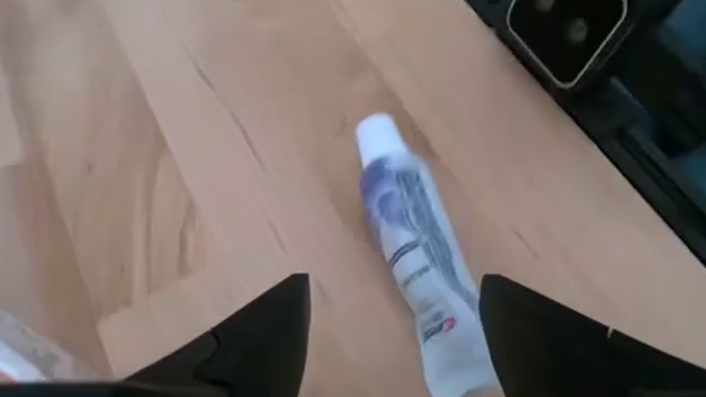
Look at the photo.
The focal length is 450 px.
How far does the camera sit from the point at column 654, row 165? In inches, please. I'd estimate 7 in.
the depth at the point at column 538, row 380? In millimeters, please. That's 77 mm.
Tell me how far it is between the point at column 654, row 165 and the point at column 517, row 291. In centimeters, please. Straight line: 12 cm.
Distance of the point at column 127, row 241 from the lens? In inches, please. Its depth is about 7 in.
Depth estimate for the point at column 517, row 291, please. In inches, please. Roughly 4 in from the viewpoint.
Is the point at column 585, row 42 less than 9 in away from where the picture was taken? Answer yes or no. Yes.
